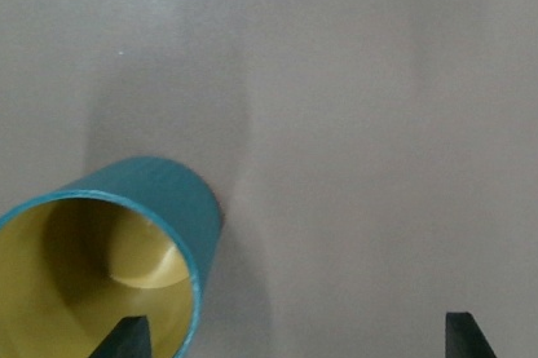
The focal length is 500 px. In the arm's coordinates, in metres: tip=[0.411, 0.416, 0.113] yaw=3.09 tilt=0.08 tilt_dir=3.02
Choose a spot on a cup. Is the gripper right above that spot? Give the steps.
Cup: pixel (111, 247)
Spot straight below the gripper: (293, 229)
Offset right in the image ≈ -0.092 m
Offset up in the image ≈ -0.005 m
Image right, in the arm's axes = (cos(yaw), sin(yaw)) = (cos(3.09), sin(3.09)) = (-0.999, 0.052)
Image up, in the arm's axes = (-sin(yaw), cos(yaw)) = (-0.052, -0.999)
Move = offset right * image right + offset up * image up = -0.092 * (-0.999, 0.052) + (-0.005) * (-0.052, -0.999) = (0.092, 0.000) m
New position = tip + move = (0.411, 0.416) + (0.092, 0.000) = (0.503, 0.416) m
Distance to move = sqrt(0.092^2 + 0.000^2) = 0.092 m
Lined up (within 0.02 m)? 0.092 >= 0.02, so no
